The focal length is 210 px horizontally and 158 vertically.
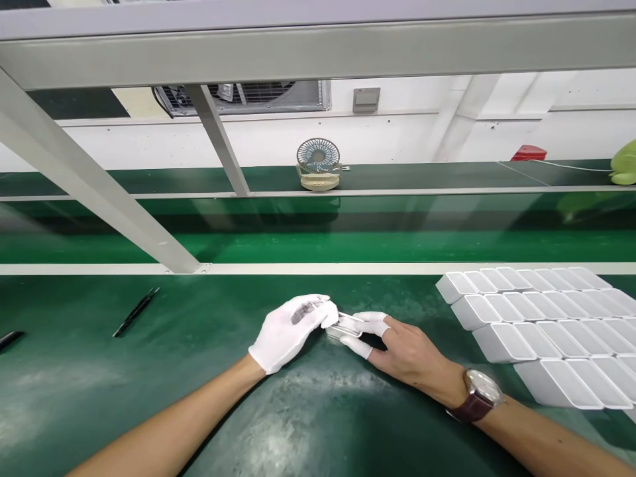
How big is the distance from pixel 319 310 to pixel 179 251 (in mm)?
338

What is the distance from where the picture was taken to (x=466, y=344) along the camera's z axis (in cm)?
32.6

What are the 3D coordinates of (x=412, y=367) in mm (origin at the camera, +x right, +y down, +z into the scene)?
(111, 199, 238)

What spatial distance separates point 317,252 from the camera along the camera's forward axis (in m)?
0.522

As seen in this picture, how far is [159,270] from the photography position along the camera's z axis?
1.583ft

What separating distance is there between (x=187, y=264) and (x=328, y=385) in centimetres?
40.7

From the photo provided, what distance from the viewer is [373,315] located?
29.6cm

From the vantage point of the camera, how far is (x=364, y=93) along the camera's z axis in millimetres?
1625

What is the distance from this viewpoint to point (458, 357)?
12.21 inches

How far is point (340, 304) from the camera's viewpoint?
0.393 metres

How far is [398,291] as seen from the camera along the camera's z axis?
1.349 feet

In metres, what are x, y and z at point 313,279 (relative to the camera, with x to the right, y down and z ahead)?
(-0.008, 0.117, 0.450)

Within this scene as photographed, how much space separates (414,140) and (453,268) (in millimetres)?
2169

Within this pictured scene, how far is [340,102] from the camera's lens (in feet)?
5.621

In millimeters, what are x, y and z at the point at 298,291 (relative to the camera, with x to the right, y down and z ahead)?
(-40, 145, 427)
